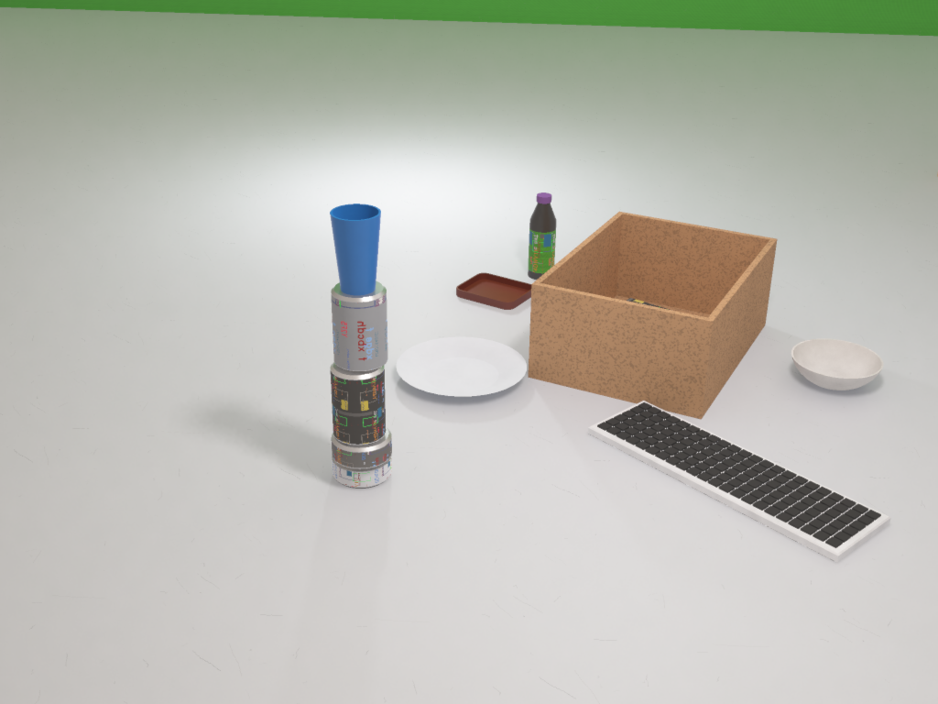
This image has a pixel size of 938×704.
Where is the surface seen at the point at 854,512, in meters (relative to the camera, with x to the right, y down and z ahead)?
(0.521, 0.217, 1.564)

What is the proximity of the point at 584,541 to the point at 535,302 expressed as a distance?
48.4 centimetres

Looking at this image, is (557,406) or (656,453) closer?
(656,453)

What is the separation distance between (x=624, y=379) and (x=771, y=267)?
41.5cm

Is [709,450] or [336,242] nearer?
[336,242]

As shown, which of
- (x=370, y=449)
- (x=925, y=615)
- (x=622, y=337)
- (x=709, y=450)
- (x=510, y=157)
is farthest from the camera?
(x=510, y=157)

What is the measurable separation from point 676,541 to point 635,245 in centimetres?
80.0

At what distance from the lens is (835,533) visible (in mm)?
1520

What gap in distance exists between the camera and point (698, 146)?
318.5 cm

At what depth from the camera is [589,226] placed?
2601 millimetres

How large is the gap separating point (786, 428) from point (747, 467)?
0.168m

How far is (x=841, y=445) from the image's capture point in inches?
69.08

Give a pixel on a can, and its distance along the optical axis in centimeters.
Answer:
(360,329), 152.8 centimeters

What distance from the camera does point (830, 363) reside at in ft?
6.503

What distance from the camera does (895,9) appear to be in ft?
15.054

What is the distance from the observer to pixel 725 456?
1693 millimetres

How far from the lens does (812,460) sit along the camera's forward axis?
5.629 feet

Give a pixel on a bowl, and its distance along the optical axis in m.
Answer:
(836, 363), 1.981 m

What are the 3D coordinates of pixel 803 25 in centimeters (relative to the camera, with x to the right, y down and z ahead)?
(134.6, -131.3, 464.9)
